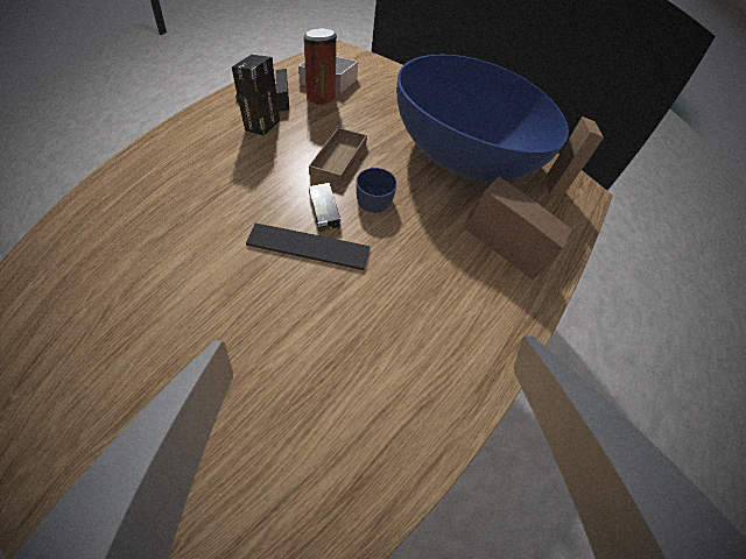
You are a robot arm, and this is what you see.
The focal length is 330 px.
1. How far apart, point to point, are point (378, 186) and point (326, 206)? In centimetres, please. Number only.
8.4
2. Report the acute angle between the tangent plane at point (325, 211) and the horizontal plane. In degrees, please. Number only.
0
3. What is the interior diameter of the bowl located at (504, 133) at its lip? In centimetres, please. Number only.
25.0
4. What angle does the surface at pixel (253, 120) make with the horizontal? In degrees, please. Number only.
90
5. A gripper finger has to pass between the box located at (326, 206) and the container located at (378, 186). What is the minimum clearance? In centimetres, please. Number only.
2.9
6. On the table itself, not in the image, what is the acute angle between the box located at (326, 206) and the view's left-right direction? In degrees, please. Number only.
73
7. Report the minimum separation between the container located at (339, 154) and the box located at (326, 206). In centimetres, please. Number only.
1.4
